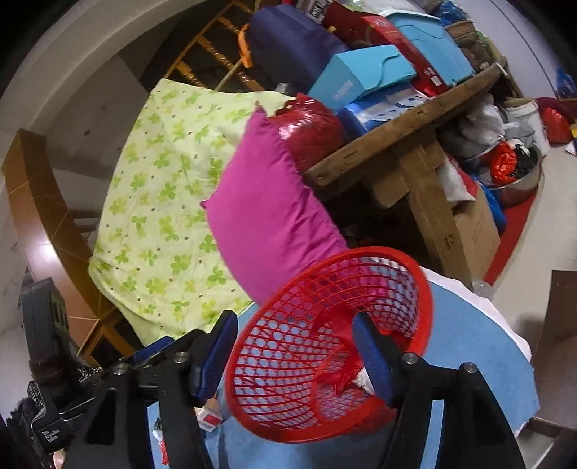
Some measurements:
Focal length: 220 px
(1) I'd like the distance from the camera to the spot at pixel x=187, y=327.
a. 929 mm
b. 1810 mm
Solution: a
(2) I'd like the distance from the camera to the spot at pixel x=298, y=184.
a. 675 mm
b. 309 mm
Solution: b
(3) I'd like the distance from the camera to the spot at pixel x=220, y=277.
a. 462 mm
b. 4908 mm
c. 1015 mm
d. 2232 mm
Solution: c
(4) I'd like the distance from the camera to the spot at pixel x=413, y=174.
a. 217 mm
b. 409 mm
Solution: b
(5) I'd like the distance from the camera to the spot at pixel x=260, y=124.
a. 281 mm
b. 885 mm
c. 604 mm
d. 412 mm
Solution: a
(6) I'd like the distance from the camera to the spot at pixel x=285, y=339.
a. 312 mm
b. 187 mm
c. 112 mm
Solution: a
